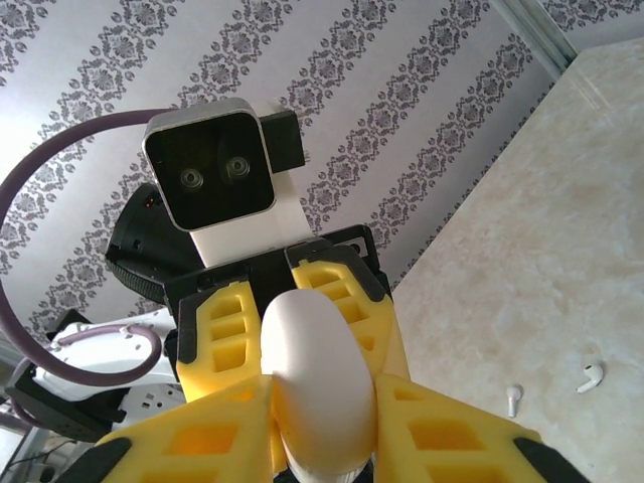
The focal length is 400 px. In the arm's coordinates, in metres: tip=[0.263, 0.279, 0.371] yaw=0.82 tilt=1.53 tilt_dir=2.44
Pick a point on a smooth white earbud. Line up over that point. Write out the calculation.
Smooth white earbud: pixel (594, 371)
Going straight down, the gripper lands at: (324, 395)
Gap right in the image ≈ 0.004 m
Gap up in the image ≈ 0.208 m
Image right, in the arm's axes = (cos(yaw), sin(yaw)) = (cos(0.82), sin(0.82)) = (0.682, 0.731)
Image up, in the arm's axes = (-sin(yaw), cos(yaw)) = (-0.731, 0.682)
Move = gap right * image right + gap up * image up = 0.004 * (0.682, 0.731) + 0.208 * (-0.731, 0.682) = (-0.149, 0.145) m
Target = tip + move = (0.263, 0.279) + (-0.149, 0.145) = (0.114, 0.424) m
Distance to move = sqrt((-0.149)^2 + 0.145^2) = 0.208 m
Already lined up (within 0.02 m)? 0.208 >= 0.02, so no
